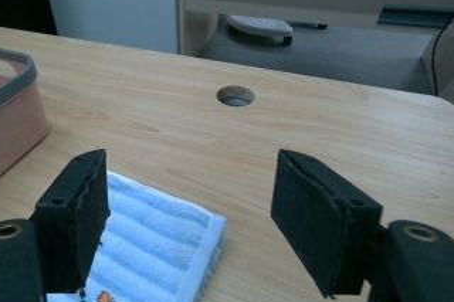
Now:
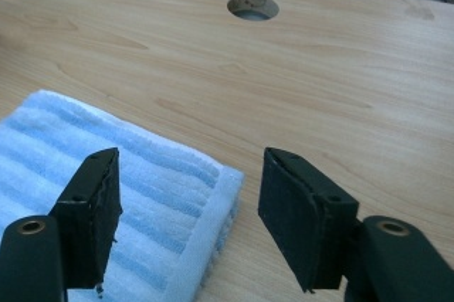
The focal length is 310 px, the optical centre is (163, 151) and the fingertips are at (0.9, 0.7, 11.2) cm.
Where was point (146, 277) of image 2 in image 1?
[164, 286]
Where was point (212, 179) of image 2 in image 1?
[205, 222]
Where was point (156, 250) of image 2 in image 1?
[171, 269]
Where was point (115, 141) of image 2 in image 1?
[141, 199]
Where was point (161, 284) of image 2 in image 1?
[174, 290]
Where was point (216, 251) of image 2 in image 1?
[210, 270]
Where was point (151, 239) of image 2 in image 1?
[167, 263]
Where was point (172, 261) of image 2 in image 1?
[181, 275]
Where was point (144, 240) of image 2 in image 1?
[162, 264]
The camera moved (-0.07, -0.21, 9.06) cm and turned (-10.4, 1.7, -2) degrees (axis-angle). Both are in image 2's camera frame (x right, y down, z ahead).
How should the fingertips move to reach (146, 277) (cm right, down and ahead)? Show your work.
Same point in image 1: (164, 286)
Lens distortion: small
Corrected for the turn = (164, 286) rotated by (10.4, -1.7, 2) degrees = (151, 223)
Shift in y = 223 - 277 = -54 px
Pixels from centre = 223 - 151 = 72 px
Depth = (focal length * move down - pixels from centre * move ahead) / shift = (310 * (-0.21) - 72 * 9.06) / (-54) = (-65.1 - 652.32) / (-54) = -717.42 / (-54) = 13.3 cm
Right of the camera = (x - centre x) * depth / focal length = (146 - 163) * 13.3 / 310 = -0.7 cm
Down from the camera = (y - centre y) * depth / focal length = (277 - 151) * 13.3 / 310 = 5.4 cm
Offset = (right, down, depth) - fingertips = (-0.7, 5.4, 13.3) - (0.9, 0.7, 11.2) = (-1.6, 4.7, 2.1) cm
Would the fingertips close on that exact spot? no
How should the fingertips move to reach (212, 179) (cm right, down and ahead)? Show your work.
Same point in image 1: (205, 222)
Lens distortion: small
Corrected for the turn = (205, 222) rotated by (10.4, -1.7, 2) degrees = (193, 166)
Shift in x = 193 - 212 = -19 px
Pixels from centre = 193 - 163 = 30 px
Depth = (focal length * move right - pixels from centre * move ahead) / shift = (310 * (-0.07) - 30 * 9.06) / (-19) = (-21.7 - 271.8) / (-19) = -293.5 / (-19) = 15.4 cm
Right of the camera = (x - centre x) * depth / focal length = (212 - 163) * 15.4 / 310 = 2.4 cm
Down from the camera = (y - centre y) * depth / focal length = (179 - 151) * 15.4 / 310 = 1.4 cm
Offset = (right, down, depth) - fingertips = (2.4, 1.4, 15.4) - (0.9, 0.7, 11.2) = (1.5, 0.7, 4.2) cm
Would the fingertips close on that exact spot? no
